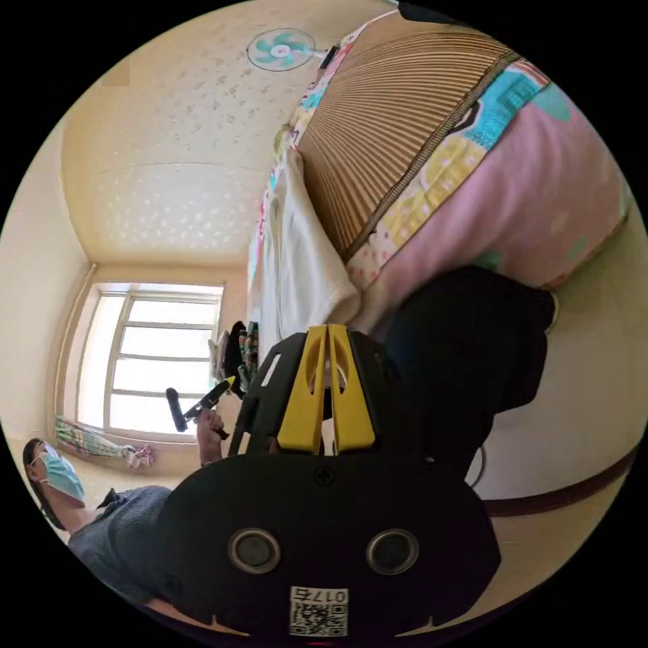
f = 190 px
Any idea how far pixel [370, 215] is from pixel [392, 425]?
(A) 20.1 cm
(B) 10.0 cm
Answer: A
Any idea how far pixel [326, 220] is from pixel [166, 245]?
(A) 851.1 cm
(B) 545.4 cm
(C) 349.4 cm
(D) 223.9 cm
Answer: D
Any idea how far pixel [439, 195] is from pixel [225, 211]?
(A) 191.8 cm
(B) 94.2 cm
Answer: A
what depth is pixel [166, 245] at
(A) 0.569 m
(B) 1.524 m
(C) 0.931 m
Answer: B
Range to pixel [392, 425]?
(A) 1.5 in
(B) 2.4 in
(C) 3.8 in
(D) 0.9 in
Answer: B
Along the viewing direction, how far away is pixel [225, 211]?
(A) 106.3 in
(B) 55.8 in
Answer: B
